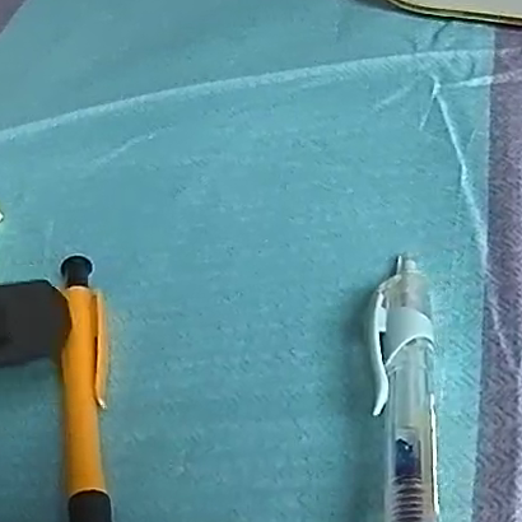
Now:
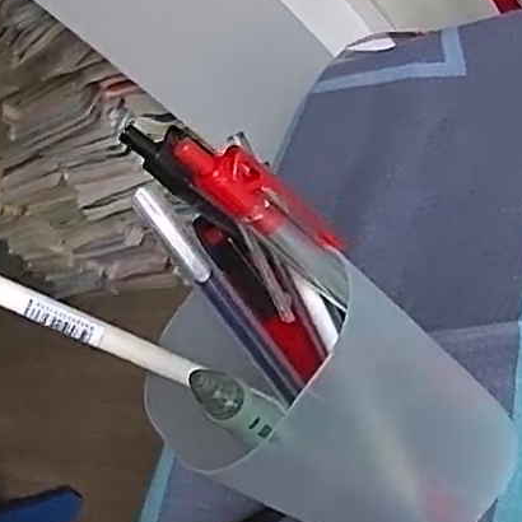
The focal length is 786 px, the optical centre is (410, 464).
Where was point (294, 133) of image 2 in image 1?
out of view
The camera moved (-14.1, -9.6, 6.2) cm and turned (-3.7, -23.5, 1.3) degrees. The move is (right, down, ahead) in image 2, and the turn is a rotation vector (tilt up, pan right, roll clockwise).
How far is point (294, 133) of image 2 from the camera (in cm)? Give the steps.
In image 1: out of view, so can't triangulate
Depth by eye ~ 40.9 cm
